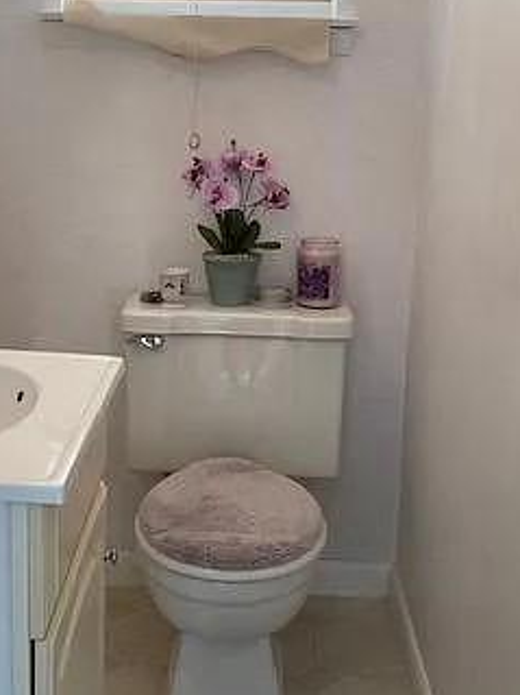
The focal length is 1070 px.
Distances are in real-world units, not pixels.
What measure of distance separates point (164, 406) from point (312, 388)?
344 mm

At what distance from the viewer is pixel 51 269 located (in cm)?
259

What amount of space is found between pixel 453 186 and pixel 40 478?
1.20 meters

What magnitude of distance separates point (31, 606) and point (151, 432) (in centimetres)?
123

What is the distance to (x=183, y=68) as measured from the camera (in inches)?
97.5

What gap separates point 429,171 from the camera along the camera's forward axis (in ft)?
7.97

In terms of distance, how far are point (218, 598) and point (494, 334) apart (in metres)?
0.75

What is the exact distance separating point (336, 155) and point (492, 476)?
1023 mm

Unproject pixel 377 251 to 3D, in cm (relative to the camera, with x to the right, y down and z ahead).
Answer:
(28, -23, 259)

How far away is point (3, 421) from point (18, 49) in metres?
1.16

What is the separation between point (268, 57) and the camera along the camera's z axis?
8.10 feet

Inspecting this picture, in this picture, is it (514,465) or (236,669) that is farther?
(236,669)

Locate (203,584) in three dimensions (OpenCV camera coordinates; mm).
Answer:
(-110, 453, 2078)

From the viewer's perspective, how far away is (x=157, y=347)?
8.05 ft

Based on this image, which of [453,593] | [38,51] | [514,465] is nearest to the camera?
[514,465]

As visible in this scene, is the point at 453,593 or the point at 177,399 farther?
the point at 177,399

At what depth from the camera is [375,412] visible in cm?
271

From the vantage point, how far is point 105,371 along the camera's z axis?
164 cm

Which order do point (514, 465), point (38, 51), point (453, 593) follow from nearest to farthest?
point (514, 465) < point (453, 593) < point (38, 51)

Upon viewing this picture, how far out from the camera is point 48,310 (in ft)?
8.61

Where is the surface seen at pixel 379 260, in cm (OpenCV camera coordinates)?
(29, -21, 260)

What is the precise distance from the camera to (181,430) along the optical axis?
2516mm

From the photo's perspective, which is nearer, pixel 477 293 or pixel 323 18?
pixel 477 293
